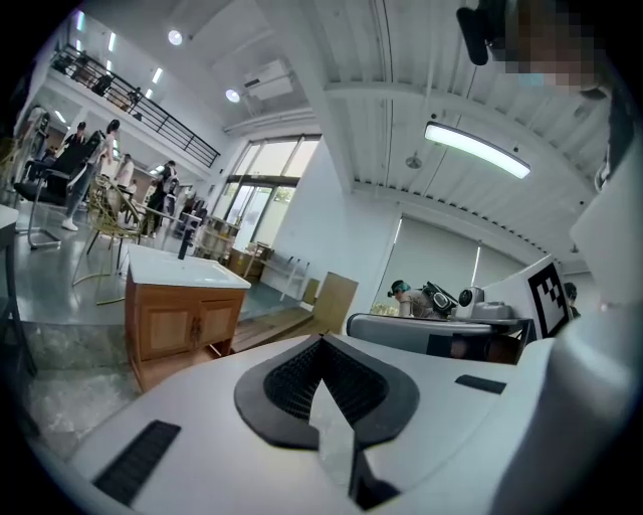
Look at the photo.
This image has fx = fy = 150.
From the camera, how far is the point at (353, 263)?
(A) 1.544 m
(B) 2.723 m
B
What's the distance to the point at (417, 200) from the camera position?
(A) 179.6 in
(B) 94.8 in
B
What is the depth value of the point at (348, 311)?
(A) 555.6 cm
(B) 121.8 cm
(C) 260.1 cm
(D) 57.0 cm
C
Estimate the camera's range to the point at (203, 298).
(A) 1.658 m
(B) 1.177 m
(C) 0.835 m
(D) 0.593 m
D
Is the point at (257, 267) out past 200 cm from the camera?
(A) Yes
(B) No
A
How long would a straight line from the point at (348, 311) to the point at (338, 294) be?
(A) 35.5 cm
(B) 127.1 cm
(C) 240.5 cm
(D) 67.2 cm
A
